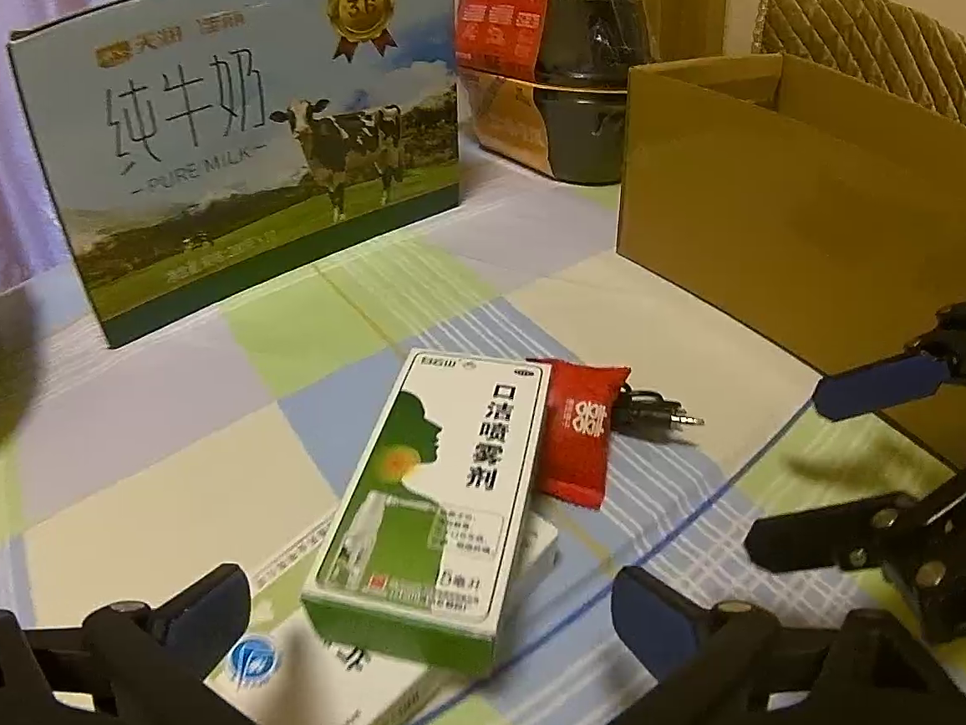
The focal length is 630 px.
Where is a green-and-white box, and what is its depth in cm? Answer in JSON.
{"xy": [409, 578], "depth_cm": 16.9}
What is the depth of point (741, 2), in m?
0.73
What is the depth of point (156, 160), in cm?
30.0
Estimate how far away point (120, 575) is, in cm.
23.6
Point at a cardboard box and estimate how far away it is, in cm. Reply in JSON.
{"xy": [821, 208], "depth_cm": 25.4}
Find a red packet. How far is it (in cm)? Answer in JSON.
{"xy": [576, 446], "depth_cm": 25.2}
